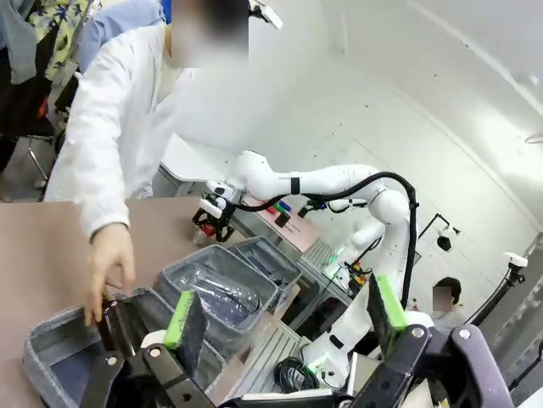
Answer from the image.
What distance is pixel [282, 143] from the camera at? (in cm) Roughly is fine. 342 cm
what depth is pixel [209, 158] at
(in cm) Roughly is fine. 238 cm
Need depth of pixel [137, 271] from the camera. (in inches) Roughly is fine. 26 in
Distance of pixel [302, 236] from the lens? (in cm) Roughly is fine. 239 cm
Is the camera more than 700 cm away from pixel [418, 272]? no
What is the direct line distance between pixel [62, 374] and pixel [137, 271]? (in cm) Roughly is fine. 35 cm
